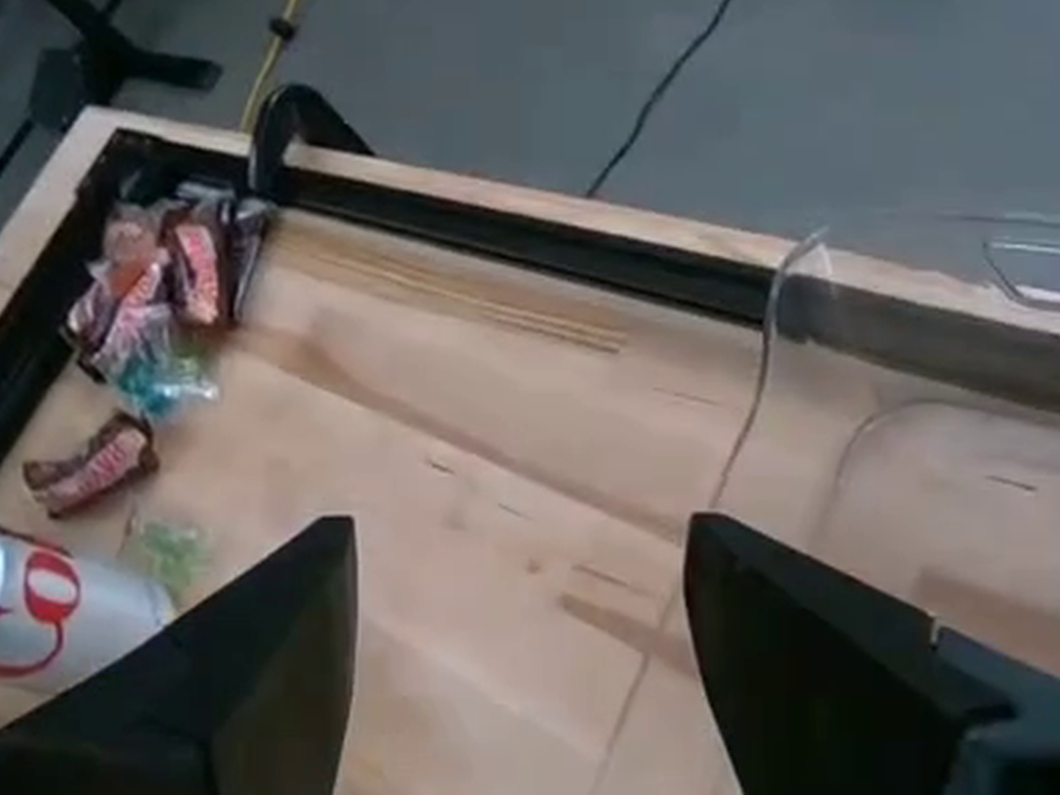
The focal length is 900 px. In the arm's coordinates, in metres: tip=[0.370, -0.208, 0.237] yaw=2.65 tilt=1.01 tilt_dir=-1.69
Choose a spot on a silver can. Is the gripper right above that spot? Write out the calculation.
Silver can: at (1, 603)
Going straight down, the gripper lands at: (851, 792)
Error right in the image ≈ -0.297 m
Error up in the image ≈ 0.077 m
Image right, in the arm's axes = (cos(yaw), sin(yaw)) = (cos(2.65), sin(2.65)) = (-0.882, 0.472)
Image up, in the arm's axes = (-sin(yaw), cos(yaw)) = (-0.472, -0.882)
Move = error right × image right + error up × image up = -0.297 × (-0.882, 0.472) + 0.077 × (-0.472, -0.882) = (0.226, -0.208) m
Goal = tip + move = (0.370, -0.208) + (0.226, -0.208) = (0.596, -0.416) m
Distance to move = √(0.226² + (-0.208)²) = 0.307 m
Lined up (within 0.02 m)? 0.307 ≥ 0.02, so no
